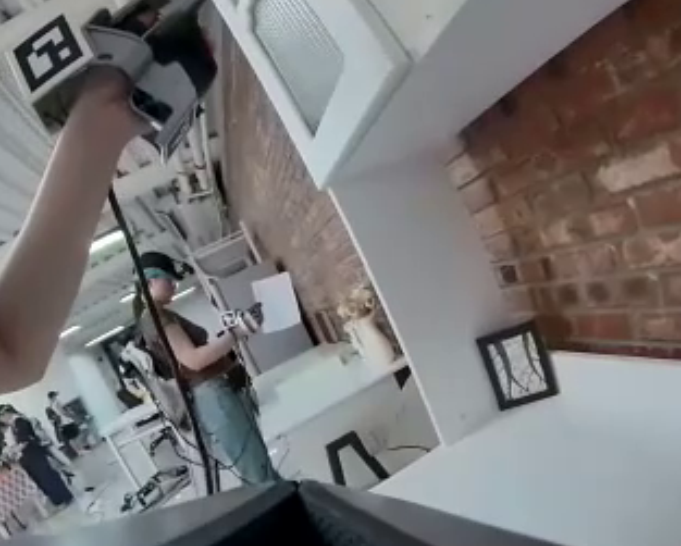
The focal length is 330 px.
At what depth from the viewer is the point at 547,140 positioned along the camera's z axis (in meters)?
0.487

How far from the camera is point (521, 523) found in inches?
12.46

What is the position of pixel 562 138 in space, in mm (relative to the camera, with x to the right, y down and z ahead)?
(343, -216, 462)

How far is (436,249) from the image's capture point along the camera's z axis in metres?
0.586

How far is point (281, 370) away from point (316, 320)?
562 mm

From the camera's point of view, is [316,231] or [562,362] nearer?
[562,362]

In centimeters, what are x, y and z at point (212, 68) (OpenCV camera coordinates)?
(-11.9, -20.4, 29.0)

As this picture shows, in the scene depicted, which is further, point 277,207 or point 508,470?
point 277,207

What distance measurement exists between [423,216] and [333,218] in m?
0.822

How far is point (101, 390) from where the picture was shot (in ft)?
11.386

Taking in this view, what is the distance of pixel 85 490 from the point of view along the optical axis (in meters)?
2.864

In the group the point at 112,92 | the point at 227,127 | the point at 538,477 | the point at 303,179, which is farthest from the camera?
the point at 227,127

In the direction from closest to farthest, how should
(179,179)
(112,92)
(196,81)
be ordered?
(112,92) → (196,81) → (179,179)

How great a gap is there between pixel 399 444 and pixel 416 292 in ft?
2.258

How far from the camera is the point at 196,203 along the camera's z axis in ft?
11.760

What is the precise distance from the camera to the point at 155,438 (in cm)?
297.7

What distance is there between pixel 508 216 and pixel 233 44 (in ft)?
5.234

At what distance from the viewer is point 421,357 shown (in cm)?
54.8

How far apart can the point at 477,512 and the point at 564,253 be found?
44.8 centimetres

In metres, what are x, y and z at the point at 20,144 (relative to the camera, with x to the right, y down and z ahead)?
(-2.115, -0.976, 1.619)

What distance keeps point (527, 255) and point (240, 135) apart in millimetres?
2014

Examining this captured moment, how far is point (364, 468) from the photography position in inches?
40.16

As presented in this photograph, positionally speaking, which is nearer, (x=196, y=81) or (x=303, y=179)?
(x=196, y=81)
